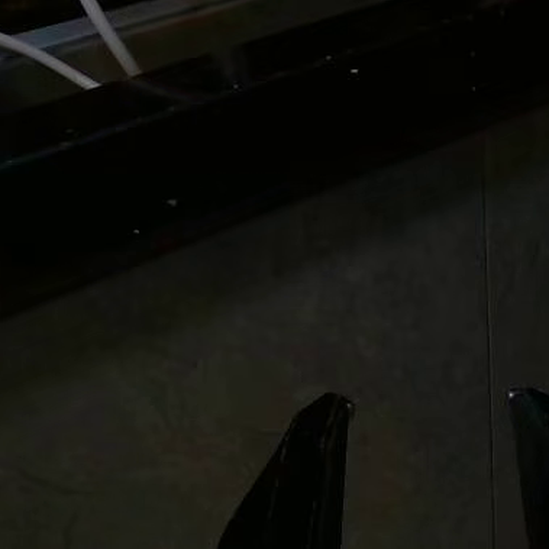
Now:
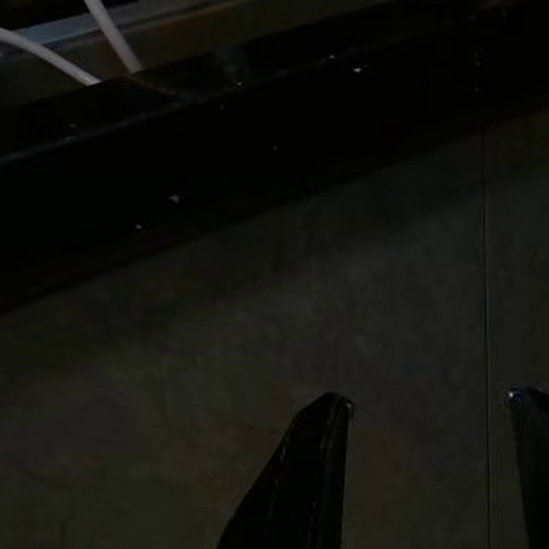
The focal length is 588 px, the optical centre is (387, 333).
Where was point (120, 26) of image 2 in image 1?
[118, 29]
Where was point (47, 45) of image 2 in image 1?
[45, 49]
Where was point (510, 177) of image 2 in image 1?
[510, 176]
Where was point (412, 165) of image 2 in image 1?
[410, 165]
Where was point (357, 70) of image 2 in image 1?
[354, 71]
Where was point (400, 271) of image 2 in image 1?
[400, 272]
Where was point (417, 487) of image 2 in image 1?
[421, 487]
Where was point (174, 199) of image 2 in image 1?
[172, 202]
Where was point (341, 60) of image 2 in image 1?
[337, 61]
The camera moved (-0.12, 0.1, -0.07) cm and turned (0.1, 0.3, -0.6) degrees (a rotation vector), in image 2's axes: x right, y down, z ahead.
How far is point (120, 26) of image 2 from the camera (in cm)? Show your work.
Match in image 1: (118, 29)
Lens distortion: small
Without the rotation = (118, 29) rotated by (-0.1, -0.3, 0.6) degrees = (118, 27)
Disparity in x = 118 − 120 = -2 px, too small to triangulate
Estimated depth ≈ 56.1 cm
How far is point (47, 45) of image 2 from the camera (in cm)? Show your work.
Match in image 1: (45, 49)
Lens distortion: small
Without the rotation = (45, 49) rotated by (-0.1, -0.3, 0.6) degrees = (44, 46)
Disparity in x = 44 − 47 = -3 px, too small to triangulate
Estimated depth ≈ 53.1 cm
